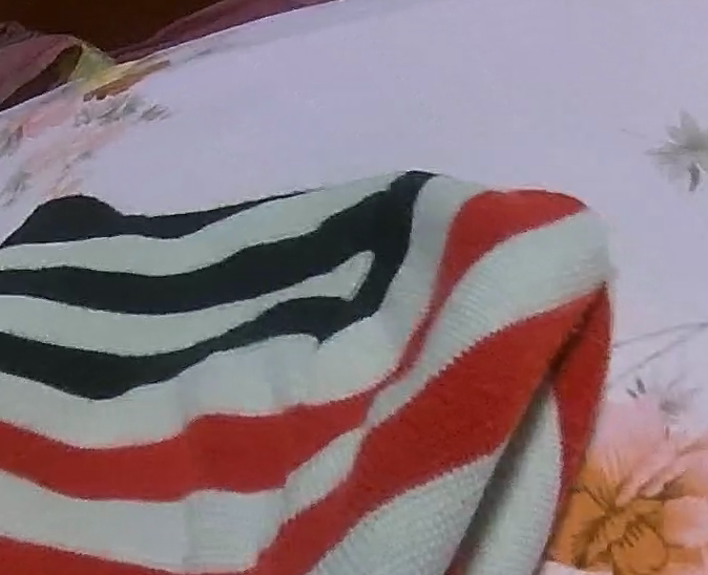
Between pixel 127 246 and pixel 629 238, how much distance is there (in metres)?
0.180

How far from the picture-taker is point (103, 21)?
64.27 inches

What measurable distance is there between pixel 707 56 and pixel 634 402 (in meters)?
0.188

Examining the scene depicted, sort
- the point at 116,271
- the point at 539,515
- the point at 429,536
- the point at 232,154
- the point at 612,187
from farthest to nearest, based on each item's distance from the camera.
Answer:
the point at 232,154 → the point at 116,271 → the point at 612,187 → the point at 539,515 → the point at 429,536

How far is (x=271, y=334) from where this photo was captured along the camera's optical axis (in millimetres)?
227

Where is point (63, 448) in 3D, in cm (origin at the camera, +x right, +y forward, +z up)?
(-8.2, 20.4, -4.2)

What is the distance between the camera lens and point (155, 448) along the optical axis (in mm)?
195

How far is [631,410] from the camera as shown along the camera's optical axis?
0.572 ft

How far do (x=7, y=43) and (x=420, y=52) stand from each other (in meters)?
1.282

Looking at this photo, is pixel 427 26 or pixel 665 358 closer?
pixel 665 358

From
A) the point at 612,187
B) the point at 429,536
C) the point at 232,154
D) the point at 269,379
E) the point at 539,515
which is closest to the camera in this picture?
the point at 429,536

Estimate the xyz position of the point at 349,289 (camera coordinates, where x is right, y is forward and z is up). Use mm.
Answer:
(-1, 231, 0)

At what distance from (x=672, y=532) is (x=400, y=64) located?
0.274 m

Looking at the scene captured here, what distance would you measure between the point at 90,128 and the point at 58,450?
305 millimetres

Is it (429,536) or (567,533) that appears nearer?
(429,536)

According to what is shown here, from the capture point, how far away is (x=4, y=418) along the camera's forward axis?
213 mm

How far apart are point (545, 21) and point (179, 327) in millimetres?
238

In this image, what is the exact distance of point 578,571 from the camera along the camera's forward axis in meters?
0.149

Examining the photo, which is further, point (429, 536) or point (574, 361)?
point (574, 361)

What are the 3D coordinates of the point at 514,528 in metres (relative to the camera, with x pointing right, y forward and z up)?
(0.030, 0.139, -0.045)

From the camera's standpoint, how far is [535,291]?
160 millimetres

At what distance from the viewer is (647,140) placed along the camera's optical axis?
0.255 m

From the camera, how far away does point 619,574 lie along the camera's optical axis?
14.5 centimetres
